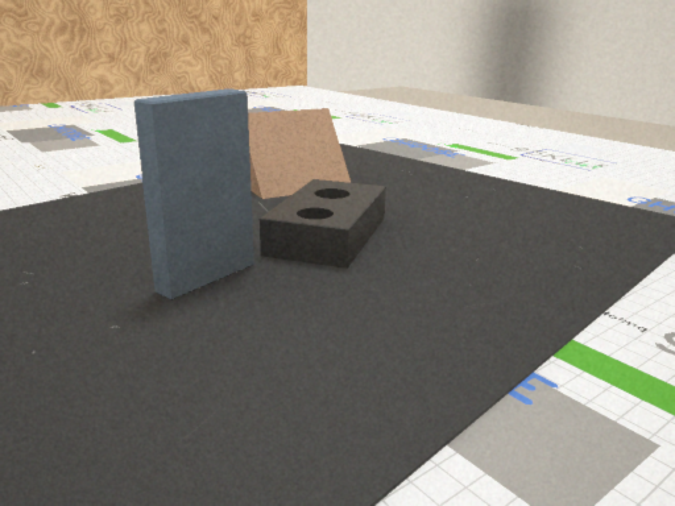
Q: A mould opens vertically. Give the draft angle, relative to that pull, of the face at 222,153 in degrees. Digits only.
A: 0
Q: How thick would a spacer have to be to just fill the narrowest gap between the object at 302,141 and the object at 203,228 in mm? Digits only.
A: 96
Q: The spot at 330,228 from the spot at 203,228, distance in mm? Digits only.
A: 56
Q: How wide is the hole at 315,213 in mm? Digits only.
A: 18
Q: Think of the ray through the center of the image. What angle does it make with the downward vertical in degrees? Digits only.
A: 68
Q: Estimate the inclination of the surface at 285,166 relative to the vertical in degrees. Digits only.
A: 37
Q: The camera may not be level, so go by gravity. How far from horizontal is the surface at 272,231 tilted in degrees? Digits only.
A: 90
